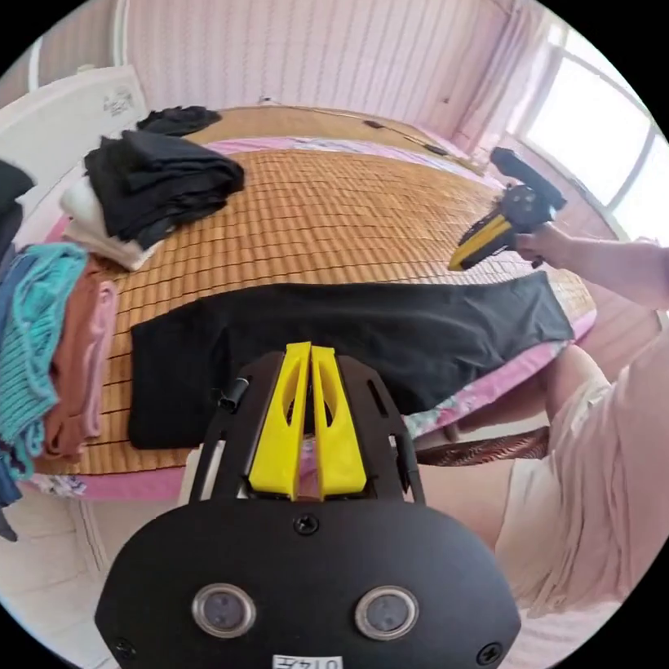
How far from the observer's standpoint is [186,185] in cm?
32.0

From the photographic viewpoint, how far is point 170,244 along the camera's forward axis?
34.8 centimetres

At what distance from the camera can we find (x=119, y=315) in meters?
0.273

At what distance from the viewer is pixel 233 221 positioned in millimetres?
398

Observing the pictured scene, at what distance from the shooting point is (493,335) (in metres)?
0.393

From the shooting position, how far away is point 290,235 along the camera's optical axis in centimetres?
40.0

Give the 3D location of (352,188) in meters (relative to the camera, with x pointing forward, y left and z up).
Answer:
(0.535, -0.052, 0.381)

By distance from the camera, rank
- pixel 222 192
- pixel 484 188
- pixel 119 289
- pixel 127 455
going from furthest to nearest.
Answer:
pixel 484 188, pixel 222 192, pixel 119 289, pixel 127 455

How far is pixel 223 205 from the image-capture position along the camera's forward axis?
1.349 feet

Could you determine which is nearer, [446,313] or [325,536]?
[325,536]

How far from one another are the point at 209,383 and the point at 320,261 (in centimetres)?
26.2

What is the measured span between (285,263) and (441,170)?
939 millimetres

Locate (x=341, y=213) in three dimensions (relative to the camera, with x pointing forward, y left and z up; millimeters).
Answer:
(465, -19, 265)

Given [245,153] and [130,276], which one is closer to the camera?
[130,276]

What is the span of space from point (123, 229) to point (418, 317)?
20.54 inches

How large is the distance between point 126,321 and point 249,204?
0.340 m

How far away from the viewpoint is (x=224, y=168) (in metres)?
0.364

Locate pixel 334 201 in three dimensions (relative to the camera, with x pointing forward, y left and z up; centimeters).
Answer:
(48.7, -0.6, 31.1)

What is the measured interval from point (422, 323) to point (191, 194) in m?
0.473

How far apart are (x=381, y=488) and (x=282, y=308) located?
28.1 centimetres

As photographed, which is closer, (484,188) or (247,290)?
(247,290)

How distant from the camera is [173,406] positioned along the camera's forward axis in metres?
0.220

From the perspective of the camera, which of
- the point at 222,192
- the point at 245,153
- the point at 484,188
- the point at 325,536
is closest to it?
the point at 325,536
